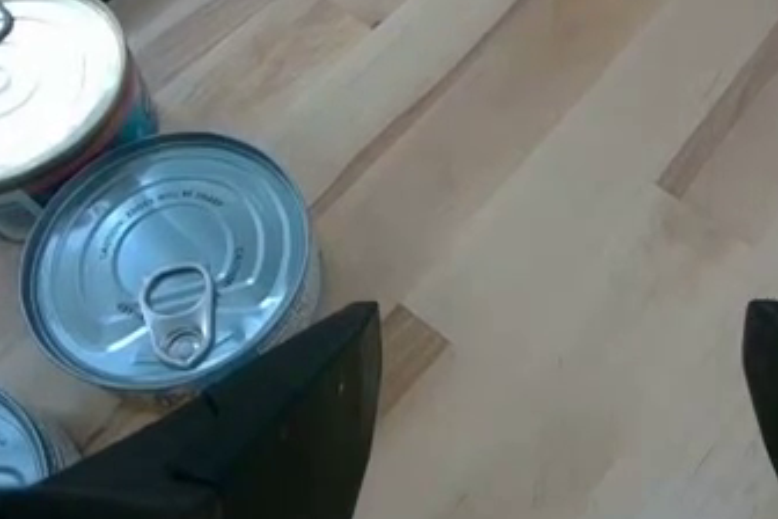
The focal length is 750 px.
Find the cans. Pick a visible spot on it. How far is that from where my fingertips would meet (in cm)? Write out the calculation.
Where the fingertips would meet: at (569, 328), depth ≈ 11.0 cm
Cans: at (170, 258), depth ≈ 22.7 cm
Forward = object depth - fingertip depth = 22.7 - 11.0 = 11.7 cm
Right of the fingertips ≈ -11.0 cm
Down from the fingertips ≈ -0.1 cm
Total distance = √(forward² + right² + down²) = √(11.7² + (-11.0)² + (-0.1)²) = 16.1 cm
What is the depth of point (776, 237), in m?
0.277
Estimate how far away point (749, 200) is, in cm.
28.3
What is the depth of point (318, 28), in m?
0.313
